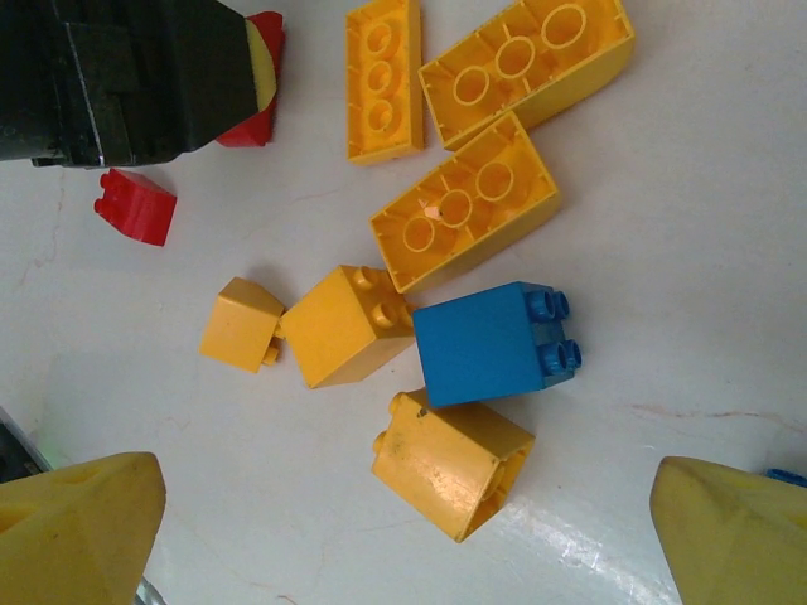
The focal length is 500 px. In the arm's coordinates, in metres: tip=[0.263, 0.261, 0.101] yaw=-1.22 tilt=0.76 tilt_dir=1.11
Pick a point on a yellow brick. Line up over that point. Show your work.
Yellow brick: pixel (452, 460)
Where the gripper would land: (549, 414)
Gap right in the image ≈ -0.022 m
Gap up in the image ≈ -0.012 m
Image right, in the arm's axes = (cos(yaw), sin(yaw)) = (cos(-1.22), sin(-1.22)) = (0.344, -0.939)
Image up, in the arm's axes = (-sin(yaw), cos(yaw)) = (0.939, 0.344)
Move = gap right × image right + gap up × image up = -0.022 × (0.344, -0.939) + (-0.012) × (0.939, 0.344) = (-0.019, 0.017) m
Target = tip + move = (0.263, 0.261) + (-0.019, 0.017) = (0.244, 0.278) m
Distance to move = √((-0.019)² + 0.017²) = 0.025 m
Already lined up (within 0.02 m)? 0.025 ≥ 0.02, so no
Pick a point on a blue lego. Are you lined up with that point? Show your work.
Blue lego: pixel (494, 343)
Where the gripper would land: (549, 414)
Gap right in the image ≈ -0.007 m
Gap up in the image ≈ 0.024 m
Image right, in the arm's axes = (cos(yaw), sin(yaw)) = (cos(-1.22), sin(-1.22)) = (0.344, -0.939)
Image up, in the arm's axes = (-sin(yaw), cos(yaw)) = (0.939, 0.344)
Move = gap right × image right + gap up × image up = -0.007 × (0.344, -0.939) + 0.024 × (0.939, 0.344) = (0.020, 0.015) m
Target = tip + move = (0.263, 0.261) + (0.020, 0.015) = (0.283, 0.276) m
Distance to move = √(0.020² + 0.015²) = 0.025 m
Lined up (within 0.02 m)? 0.025 ≥ 0.02, so no
